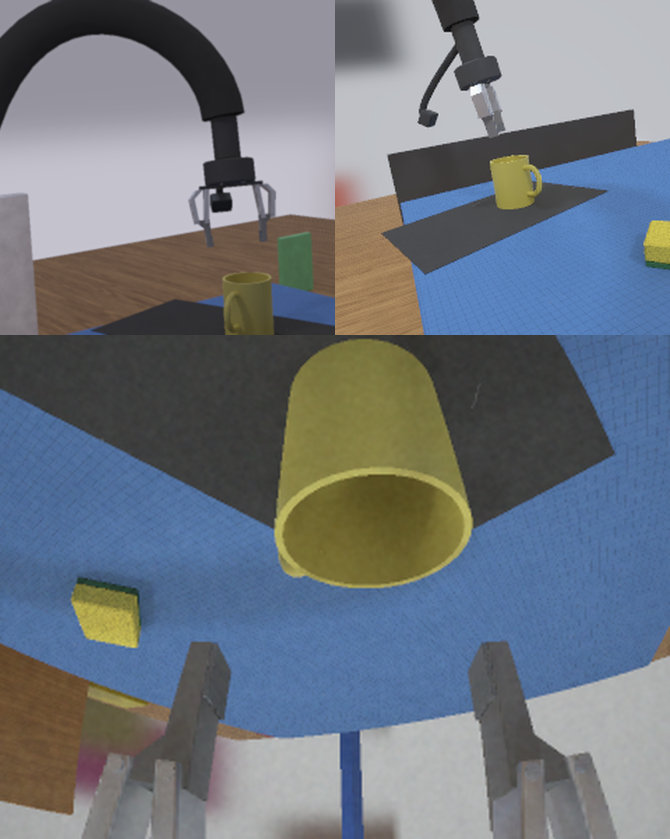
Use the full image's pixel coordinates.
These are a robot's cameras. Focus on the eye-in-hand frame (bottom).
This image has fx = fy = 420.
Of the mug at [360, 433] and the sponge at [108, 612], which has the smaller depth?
the mug
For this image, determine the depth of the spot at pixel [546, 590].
38.9 cm
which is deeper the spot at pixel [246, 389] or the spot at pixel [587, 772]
the spot at pixel [246, 389]
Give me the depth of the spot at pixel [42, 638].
50.0 cm
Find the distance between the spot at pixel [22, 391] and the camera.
17.6 cm
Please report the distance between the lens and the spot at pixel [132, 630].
39.6 cm
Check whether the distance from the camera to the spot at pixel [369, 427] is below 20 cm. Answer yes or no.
yes
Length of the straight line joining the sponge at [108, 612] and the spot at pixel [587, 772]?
39.4 cm
